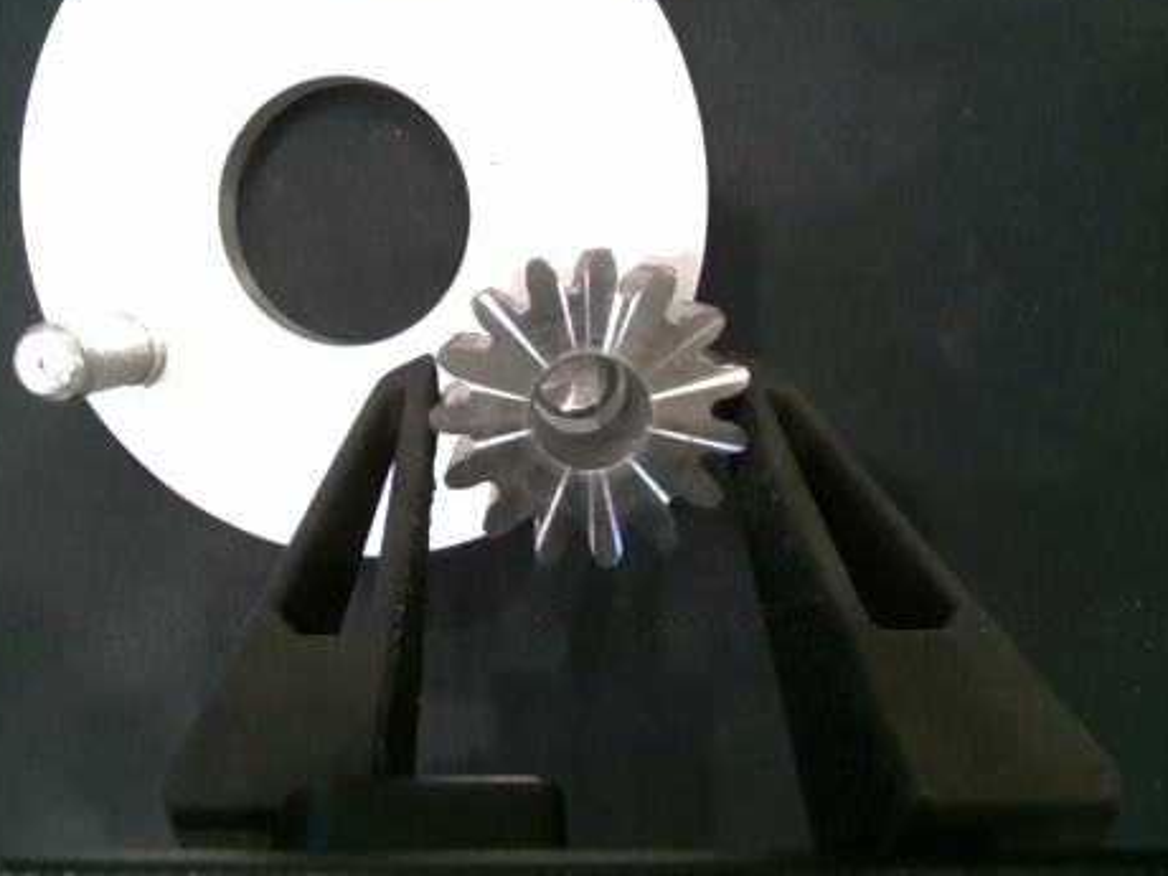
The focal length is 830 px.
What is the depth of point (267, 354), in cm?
16.6
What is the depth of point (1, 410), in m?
0.19
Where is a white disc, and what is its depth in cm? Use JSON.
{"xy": [526, 46], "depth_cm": 14.8}
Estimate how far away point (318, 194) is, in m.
0.17
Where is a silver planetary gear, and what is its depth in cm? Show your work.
Position in the image: (582, 394)
Opposite edges: (584, 533), (596, 252)
Apparent size = sqrt((596 - 584)^2 + (533 - 252)^2) = 281 px
True size ≈ 3.7 cm
Depth = focal length * true size / apparent size = 830 * 3.7 / 281 = 10.9 cm
